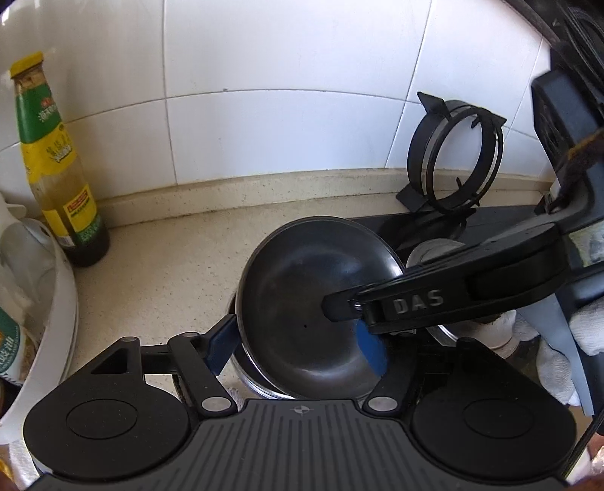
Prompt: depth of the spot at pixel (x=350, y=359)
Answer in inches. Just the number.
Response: 6.2

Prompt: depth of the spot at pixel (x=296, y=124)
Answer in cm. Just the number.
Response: 34.0

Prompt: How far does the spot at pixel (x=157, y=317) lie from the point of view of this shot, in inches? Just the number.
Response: 10.4

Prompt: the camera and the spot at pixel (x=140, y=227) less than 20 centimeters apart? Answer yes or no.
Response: No

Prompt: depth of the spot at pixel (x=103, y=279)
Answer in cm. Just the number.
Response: 28.0

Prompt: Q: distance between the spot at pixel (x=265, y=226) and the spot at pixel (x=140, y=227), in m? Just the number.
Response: 0.178

